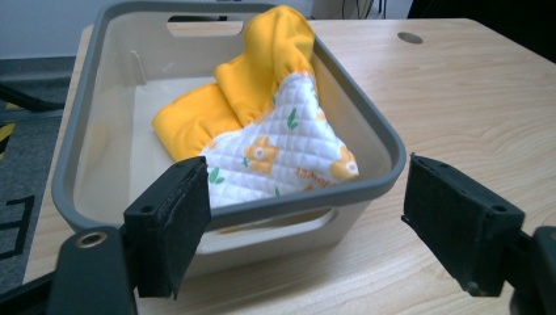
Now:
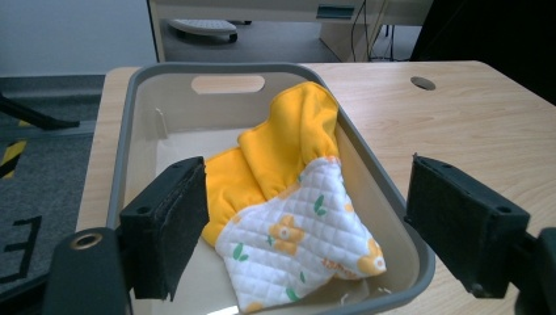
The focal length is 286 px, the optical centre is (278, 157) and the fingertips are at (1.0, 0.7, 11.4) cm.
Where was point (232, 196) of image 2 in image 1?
[208, 124]
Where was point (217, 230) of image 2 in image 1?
[192, 155]
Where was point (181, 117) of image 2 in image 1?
[159, 62]
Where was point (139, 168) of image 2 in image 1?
[114, 110]
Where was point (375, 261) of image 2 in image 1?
[347, 166]
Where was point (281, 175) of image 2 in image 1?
[257, 102]
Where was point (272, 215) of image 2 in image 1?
[247, 139]
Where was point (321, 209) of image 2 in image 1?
[293, 123]
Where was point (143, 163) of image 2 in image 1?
[119, 106]
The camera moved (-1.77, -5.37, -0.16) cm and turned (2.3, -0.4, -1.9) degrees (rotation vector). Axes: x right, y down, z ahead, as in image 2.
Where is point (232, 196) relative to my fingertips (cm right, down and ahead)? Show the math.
Match in image 1: (208, 124)
Lens distortion: small
Without the rotation = (208, 124) rotated by (-2.3, 0.4, 1.9) degrees = (211, 133)
Disparity in y = 133 - 196 = -63 px
Pixels from centre = 133 - 157 = -24 px
Depth = (focal length · move down - pixels from centre · move ahead) / disparity = (286 · (-5.37) - (-24) · (-0.16)) / (-63) = (-1535.82 - 3.84) / (-63) = -1539.66 / (-63) = 24.4 cm
Right of the camera = (x - centre x) · depth / focal length = (232 - 278) · 24.4 / 286 = -3.9 cm
Down from the camera = (y - centre y) · depth / focal length = (196 - 157) · 24.4 / 286 = 3.3 cm
Offset = (right, down, depth) - fingertips = (-3.9, 3.3, 24.4) - (1.0, 0.7, 11.4) = (-4.9, 2.6, 13.0) cm
Is that point where the fingertips would close? no
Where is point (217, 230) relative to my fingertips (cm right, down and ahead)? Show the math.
Match in image 1: (192, 155)
Lens distortion: small
Without the rotation = (192, 155) rotated by (-2.3, 0.4, 1.9) degrees = (194, 164)
Disparity in y = 164 - 230 = -66 px
Pixels from centre = 164 - 157 = 7 px
Depth = (focal length · move down - pixels from centre · move ahead) / disparity = (286 · (-5.37) - 7 · (-0.16)) / (-66) = (-1535.82 - (-1.12)) / (-66) = -1534.7 / (-66) = 23.3 cm
Right of the camera = (x - centre x) · depth / focal length = (217 - 278) · 23.3 / 286 = -5.0 cm
Down from the camera = (y - centre y) · depth / focal length = (230 - 157) · 23.3 / 286 = 5.9 cm
Offset = (right, down, depth) - fingertips = (-5.0, 5.9, 23.3) - (1.0, 0.7, 11.4) = (-6.0, 5.2, 11.9) cm
Is that point where the fingertips would close? no
